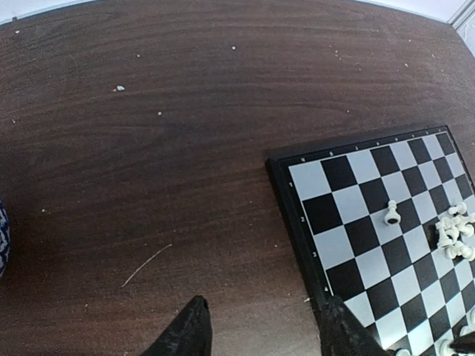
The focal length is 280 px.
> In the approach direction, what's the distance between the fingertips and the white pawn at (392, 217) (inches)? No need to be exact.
5
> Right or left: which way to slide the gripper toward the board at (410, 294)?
right
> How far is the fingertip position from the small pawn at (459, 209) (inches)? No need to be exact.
12
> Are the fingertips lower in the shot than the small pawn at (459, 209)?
yes
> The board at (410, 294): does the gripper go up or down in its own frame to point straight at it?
down
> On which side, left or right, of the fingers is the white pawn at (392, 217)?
right
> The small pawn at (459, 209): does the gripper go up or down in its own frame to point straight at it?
down
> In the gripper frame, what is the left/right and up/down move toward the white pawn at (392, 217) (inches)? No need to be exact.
right 5 / down 2
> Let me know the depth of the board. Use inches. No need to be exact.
9
